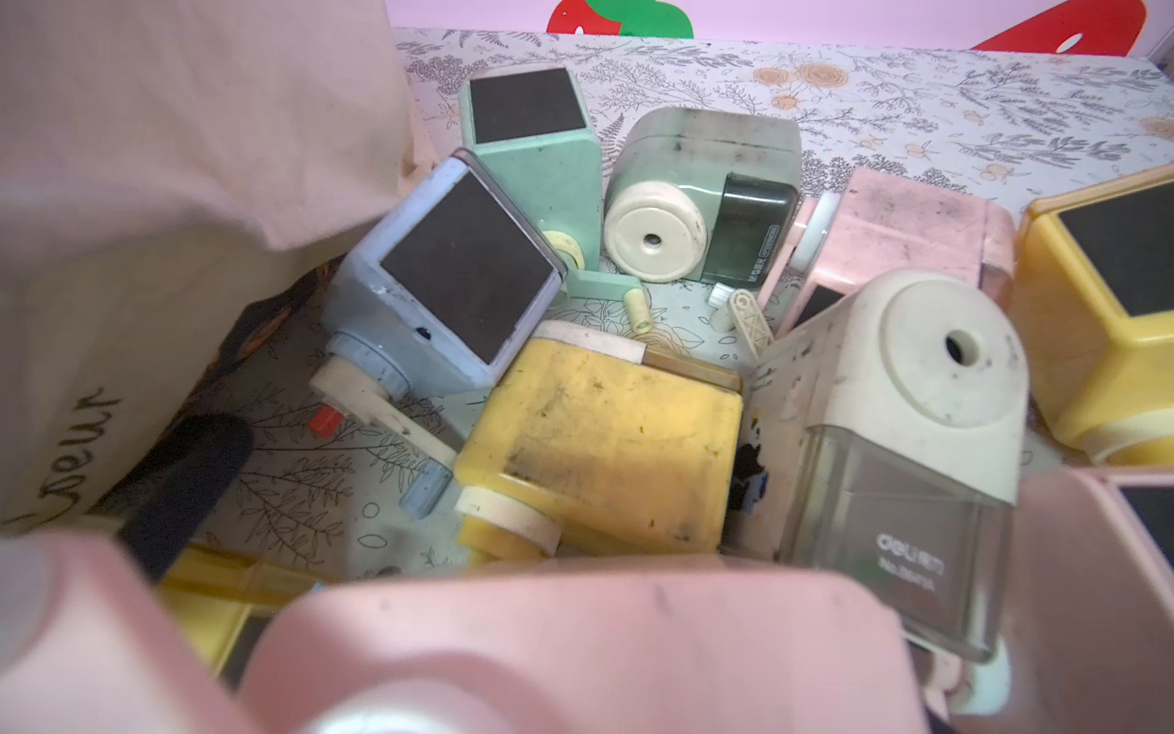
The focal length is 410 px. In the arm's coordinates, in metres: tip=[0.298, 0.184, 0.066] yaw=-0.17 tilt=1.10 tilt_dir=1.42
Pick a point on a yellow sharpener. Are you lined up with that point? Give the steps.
Yellow sharpener: pixel (597, 457)
Going straight down, the gripper lands at: (587, 625)
Error right in the image ≈ 0.004 m
Error up in the image ≈ 0.035 m
Image right, in the arm's axes = (cos(yaw), sin(yaw)) = (cos(-0.17), sin(-0.17)) = (0.986, -0.169)
Image up, in the arm's axes = (-sin(yaw), cos(yaw)) = (0.169, 0.986)
Move = error right * image right + error up * image up = 0.004 * (0.986, -0.169) + 0.035 * (0.169, 0.986) = (0.010, 0.034) m
Target = tip + move = (0.298, 0.184) + (0.010, 0.034) = (0.308, 0.218) m
Distance to move = sqrt(0.010^2 + 0.034^2) = 0.035 m
Lined up (within 0.02 m)? 0.035 >= 0.02, so no
